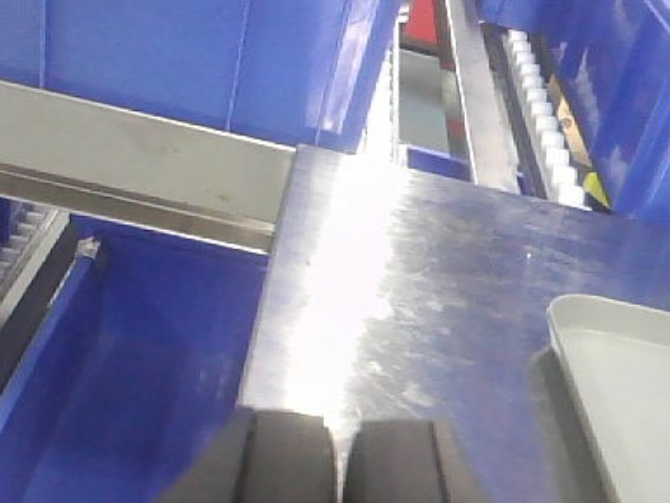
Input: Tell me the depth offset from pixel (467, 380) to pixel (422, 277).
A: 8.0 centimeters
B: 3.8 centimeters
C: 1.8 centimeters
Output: A
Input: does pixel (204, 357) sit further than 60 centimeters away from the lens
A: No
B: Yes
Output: B
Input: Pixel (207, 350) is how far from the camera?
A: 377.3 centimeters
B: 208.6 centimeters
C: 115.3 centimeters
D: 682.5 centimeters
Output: C
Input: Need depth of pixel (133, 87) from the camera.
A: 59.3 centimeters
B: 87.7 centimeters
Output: A
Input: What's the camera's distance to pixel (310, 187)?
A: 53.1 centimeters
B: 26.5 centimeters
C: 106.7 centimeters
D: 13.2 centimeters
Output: A
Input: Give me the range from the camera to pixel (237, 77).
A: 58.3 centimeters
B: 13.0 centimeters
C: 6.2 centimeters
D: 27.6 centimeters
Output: A
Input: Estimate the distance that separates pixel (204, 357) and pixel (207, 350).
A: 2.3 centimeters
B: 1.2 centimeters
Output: B
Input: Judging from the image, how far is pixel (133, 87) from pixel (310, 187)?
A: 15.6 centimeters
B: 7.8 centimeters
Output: A
